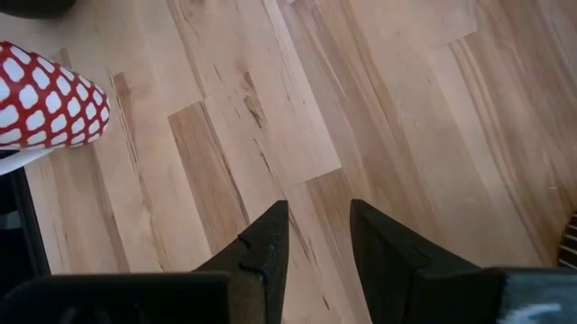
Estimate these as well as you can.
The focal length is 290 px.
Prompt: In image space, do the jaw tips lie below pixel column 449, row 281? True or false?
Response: false

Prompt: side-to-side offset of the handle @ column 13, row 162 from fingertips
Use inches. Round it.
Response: left: 10 in

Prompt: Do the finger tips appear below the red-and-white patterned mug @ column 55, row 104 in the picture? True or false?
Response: true

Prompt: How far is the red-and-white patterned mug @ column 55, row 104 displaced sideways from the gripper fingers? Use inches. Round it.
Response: left: 8 in

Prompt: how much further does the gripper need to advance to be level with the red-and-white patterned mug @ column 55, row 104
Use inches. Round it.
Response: roughly 5 in

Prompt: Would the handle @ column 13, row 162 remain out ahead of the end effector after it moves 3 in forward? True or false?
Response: true

